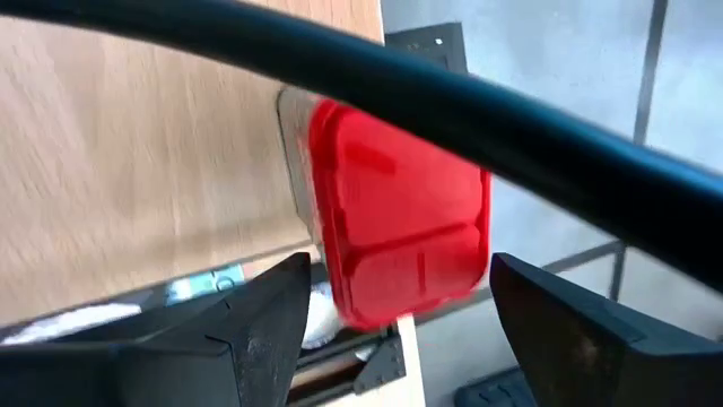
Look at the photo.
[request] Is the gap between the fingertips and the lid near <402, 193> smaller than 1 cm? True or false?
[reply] false
